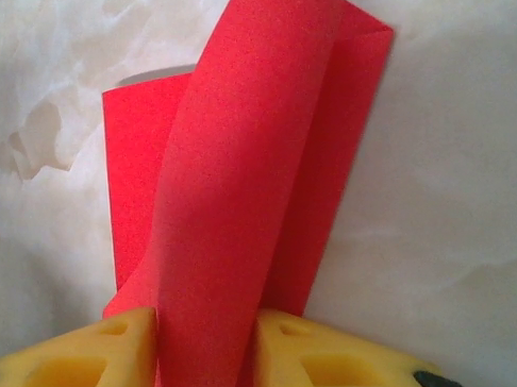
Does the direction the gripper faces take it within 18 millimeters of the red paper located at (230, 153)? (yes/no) no
